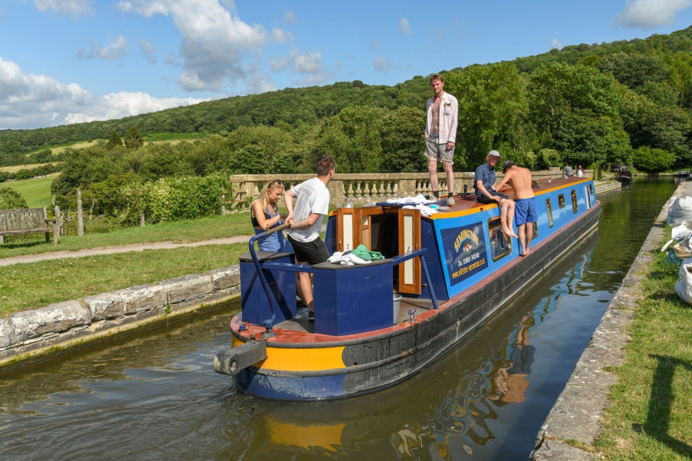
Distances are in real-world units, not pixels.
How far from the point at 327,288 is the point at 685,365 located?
3.12 metres

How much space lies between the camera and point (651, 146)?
2349 inches

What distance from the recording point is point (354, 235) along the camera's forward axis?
6.43 m

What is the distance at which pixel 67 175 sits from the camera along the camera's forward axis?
6562cm

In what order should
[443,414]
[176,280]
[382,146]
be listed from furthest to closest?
[382,146] → [176,280] → [443,414]

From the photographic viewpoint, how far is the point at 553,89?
49.2 m

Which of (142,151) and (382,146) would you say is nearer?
(382,146)

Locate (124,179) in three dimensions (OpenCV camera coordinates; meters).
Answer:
(-23.01, -5.26, 54.19)

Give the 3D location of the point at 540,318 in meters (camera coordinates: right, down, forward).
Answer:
(2.84, 1.29, 7.61)

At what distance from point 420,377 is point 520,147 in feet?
157

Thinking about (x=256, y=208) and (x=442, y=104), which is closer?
(x=256, y=208)

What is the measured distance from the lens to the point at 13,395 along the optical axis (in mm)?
5258

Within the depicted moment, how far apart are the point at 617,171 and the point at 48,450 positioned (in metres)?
50.1

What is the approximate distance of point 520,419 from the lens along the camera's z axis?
15.2 feet

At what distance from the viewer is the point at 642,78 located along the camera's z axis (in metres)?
73.4

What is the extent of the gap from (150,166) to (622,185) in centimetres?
5297

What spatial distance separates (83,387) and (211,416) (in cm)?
170

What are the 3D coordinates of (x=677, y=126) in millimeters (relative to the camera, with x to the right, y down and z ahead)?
(37052, -11607, 58250)

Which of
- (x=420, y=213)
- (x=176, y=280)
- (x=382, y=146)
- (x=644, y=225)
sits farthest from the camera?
(x=382, y=146)

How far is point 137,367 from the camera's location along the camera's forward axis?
19.5 ft

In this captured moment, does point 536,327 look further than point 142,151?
No

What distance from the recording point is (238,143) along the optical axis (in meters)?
71.0

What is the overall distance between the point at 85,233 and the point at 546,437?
1580 cm
